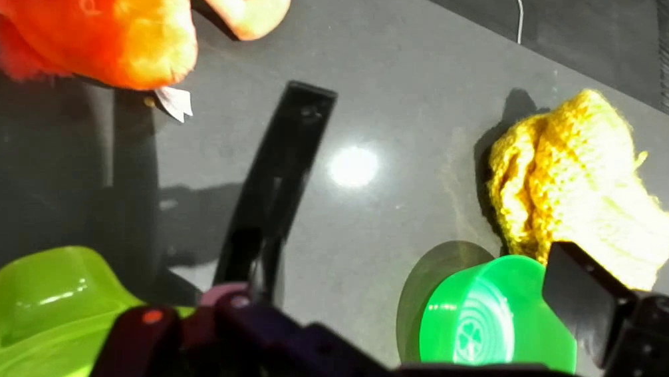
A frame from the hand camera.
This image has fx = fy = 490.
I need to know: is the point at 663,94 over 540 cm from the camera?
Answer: No.
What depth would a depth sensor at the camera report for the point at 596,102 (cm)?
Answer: 36.6 cm.
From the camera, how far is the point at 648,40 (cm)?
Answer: 249.5 cm.
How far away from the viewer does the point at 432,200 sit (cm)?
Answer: 36.1 cm.
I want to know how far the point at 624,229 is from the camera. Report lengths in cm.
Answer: 37.9 cm.
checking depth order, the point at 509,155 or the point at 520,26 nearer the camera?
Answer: The point at 509,155.
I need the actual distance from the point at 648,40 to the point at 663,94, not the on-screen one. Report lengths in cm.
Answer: 27.7 cm.
